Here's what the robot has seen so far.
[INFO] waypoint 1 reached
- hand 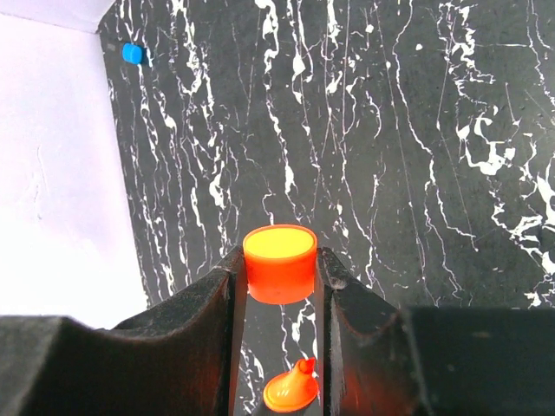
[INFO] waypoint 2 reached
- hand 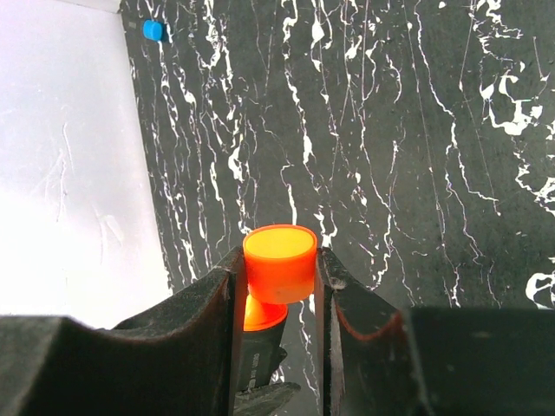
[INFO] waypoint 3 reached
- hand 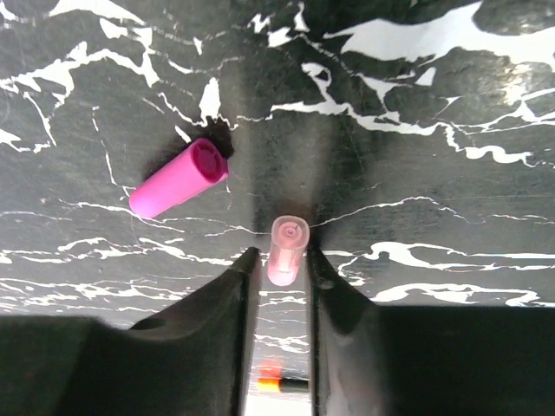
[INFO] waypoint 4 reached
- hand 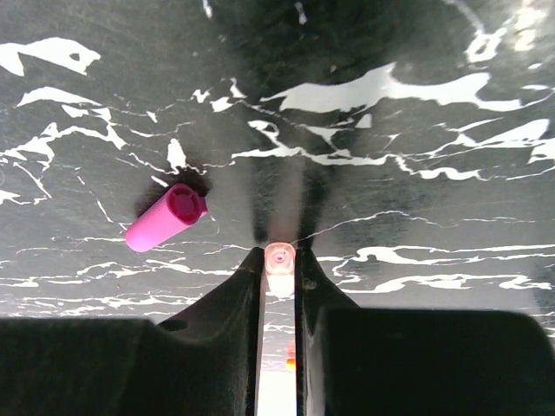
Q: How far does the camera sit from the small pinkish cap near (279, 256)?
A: Around 141mm
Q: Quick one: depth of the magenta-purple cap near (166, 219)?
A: Around 108mm
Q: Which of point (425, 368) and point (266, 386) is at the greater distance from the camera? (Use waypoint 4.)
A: Point (266, 386)
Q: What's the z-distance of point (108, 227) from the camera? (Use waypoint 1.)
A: Around 659mm
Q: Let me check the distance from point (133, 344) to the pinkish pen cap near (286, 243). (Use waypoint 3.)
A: Around 83mm
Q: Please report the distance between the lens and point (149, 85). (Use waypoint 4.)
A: Around 75mm
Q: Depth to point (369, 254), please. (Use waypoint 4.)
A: Around 144mm
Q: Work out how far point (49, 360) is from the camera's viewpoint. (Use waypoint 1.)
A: Around 35mm
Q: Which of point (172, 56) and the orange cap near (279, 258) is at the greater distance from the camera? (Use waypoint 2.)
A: Point (172, 56)
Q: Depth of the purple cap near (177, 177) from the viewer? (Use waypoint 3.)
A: Around 101mm
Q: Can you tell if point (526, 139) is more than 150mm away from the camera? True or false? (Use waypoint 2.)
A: True
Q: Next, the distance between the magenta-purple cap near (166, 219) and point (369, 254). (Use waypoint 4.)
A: Around 78mm
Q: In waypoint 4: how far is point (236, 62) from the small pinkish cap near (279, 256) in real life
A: Around 86mm
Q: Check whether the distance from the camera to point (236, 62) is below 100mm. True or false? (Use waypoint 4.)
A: True
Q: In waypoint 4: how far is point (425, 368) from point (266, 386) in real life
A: Around 1027mm
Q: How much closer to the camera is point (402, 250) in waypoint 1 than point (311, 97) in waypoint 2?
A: 67mm
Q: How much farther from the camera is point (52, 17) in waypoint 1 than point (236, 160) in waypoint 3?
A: 537mm
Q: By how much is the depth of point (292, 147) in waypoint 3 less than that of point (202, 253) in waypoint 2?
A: 460mm
